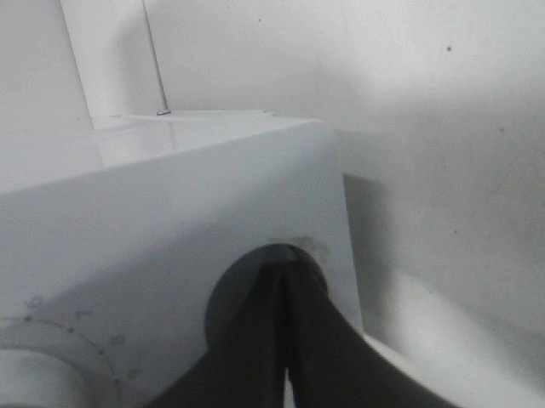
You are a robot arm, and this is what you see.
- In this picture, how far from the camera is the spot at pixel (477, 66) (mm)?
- 88 millimetres
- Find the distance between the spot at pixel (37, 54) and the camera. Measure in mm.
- 721 millimetres
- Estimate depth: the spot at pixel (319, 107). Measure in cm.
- 14.2 centimetres
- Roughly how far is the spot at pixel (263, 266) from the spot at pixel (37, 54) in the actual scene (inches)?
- 30.3 inches
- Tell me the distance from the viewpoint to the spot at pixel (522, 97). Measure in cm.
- 8.1 centimetres
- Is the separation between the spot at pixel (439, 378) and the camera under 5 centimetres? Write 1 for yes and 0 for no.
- 0
